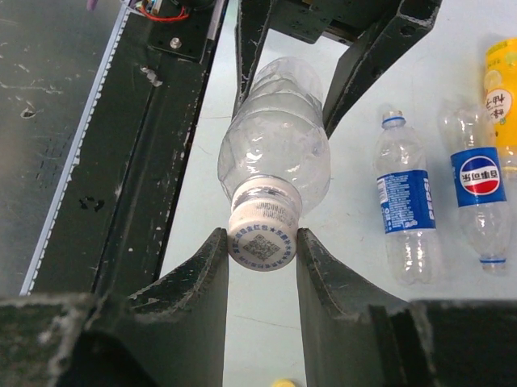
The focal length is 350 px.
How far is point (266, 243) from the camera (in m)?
0.142
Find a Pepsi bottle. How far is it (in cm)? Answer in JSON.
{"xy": [464, 122], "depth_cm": 50.2}
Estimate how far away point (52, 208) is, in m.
0.387
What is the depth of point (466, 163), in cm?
47.3
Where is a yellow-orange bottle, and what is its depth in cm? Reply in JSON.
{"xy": [510, 81], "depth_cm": 50.3}
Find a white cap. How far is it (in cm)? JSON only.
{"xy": [262, 221], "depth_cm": 13.6}
